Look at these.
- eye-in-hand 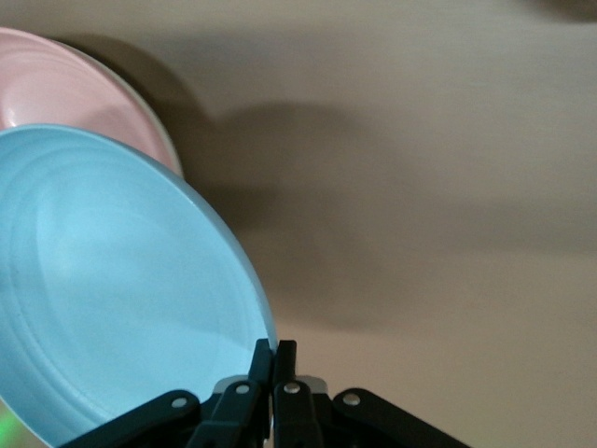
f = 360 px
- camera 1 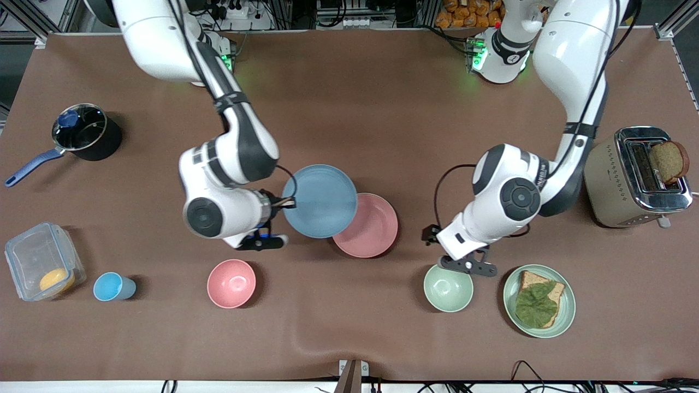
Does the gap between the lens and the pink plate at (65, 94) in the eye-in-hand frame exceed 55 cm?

Nope.

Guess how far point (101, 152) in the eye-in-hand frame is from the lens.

Point (101, 152) in the eye-in-hand frame sits about 15.9 cm away.

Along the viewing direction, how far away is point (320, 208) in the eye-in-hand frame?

It's roughly 29.2 cm from the lens.

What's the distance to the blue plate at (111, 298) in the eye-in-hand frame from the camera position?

It's about 19.8 cm away.

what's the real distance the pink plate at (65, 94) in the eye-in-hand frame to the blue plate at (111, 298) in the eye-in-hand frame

About 17.7 cm apart.

